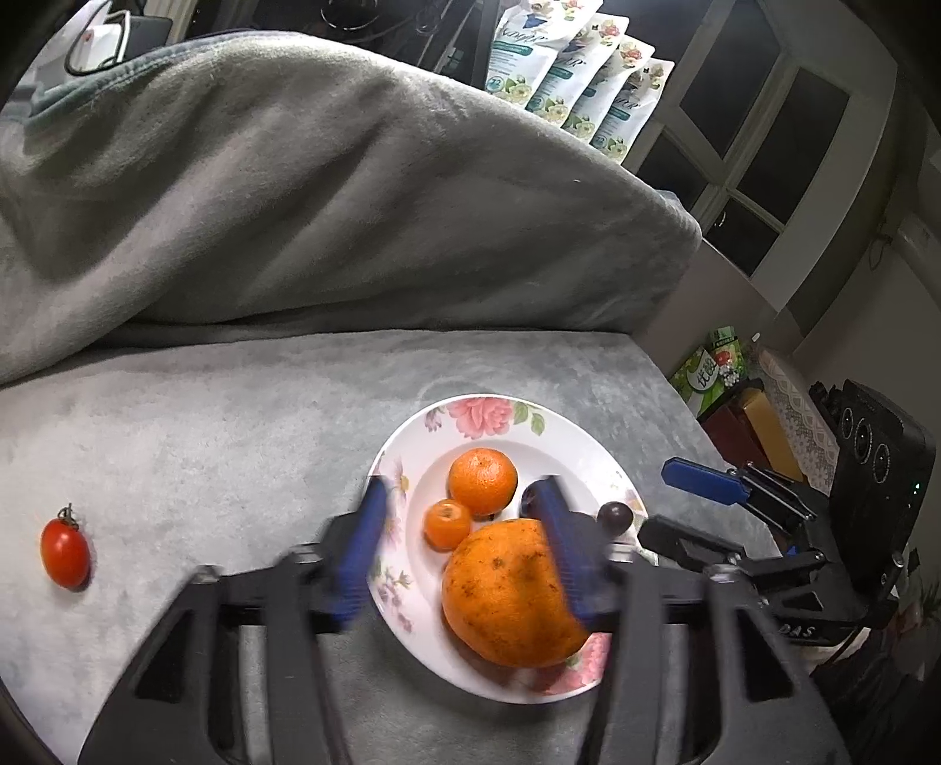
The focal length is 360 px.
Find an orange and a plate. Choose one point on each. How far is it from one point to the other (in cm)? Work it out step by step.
Orange: pixel (481, 476), depth ≈ 18.3 cm
Plate: pixel (540, 442), depth ≈ 23.5 cm
Gap in the image plane ≈ 4.3 cm
Depth gap = 23.5 − 18.3 = 5.2 cm
Total distance = √(gap in the image plane² + depth gap²) = √(4.3² + 5.2²) = 6.7 cm
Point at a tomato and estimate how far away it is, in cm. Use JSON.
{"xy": [446, 519], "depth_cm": 16.7}
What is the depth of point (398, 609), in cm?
12.8
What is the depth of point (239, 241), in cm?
16.7
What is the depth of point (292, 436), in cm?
18.9
